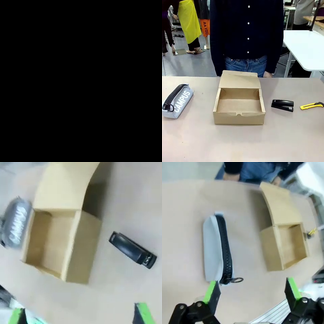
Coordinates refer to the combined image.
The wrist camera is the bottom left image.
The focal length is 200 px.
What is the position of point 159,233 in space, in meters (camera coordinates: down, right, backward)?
(-0.021, 0.174, -0.427)

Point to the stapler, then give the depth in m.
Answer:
(131, 250), 0.415 m

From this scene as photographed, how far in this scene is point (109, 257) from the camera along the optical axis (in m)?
0.52

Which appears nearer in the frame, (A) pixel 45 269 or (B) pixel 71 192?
(B) pixel 71 192

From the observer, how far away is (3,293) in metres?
2.37

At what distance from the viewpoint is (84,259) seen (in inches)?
20.92

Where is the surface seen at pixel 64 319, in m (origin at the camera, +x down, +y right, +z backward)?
(0.232, -0.050, -0.585)

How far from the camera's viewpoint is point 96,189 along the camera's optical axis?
1.949 ft

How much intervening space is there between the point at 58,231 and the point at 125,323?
0.38m

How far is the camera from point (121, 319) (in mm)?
450

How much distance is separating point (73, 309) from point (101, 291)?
4.66 inches

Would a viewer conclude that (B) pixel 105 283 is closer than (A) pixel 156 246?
No

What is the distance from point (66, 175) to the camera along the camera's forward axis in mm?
582

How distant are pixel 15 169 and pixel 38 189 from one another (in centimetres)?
315.8

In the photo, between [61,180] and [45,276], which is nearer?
[61,180]

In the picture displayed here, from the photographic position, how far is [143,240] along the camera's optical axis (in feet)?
1.49

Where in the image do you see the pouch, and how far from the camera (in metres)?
[15, 222], 0.847 metres

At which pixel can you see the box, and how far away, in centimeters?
[59, 239], 67.1 centimeters

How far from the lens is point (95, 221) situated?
53.4 cm

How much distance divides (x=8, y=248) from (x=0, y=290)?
1667mm
